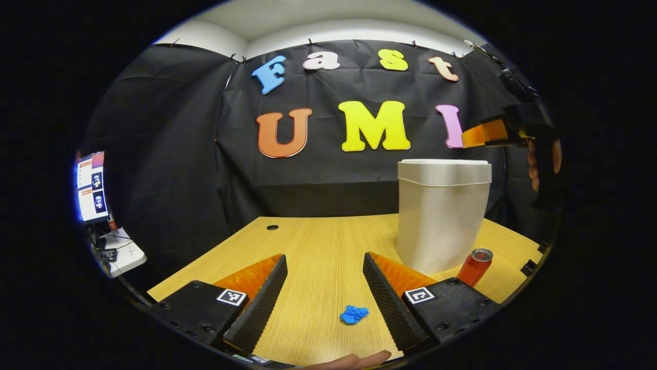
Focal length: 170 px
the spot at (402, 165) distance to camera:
343 mm
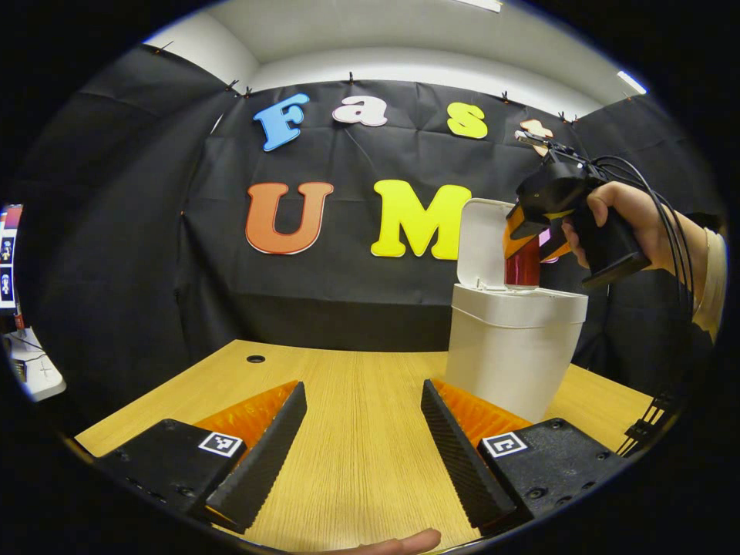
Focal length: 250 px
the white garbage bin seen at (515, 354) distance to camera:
254 mm
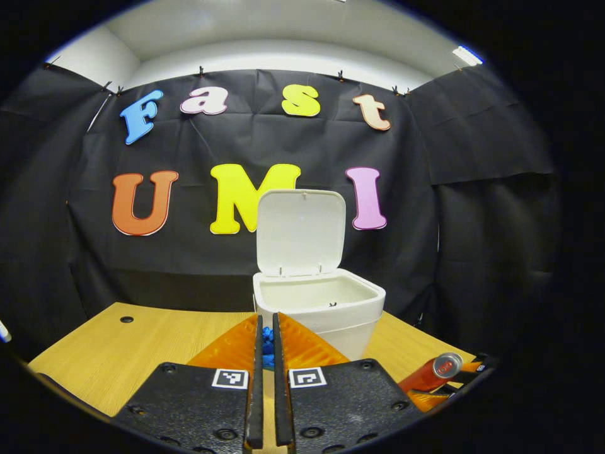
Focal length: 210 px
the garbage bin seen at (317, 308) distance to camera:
205 mm
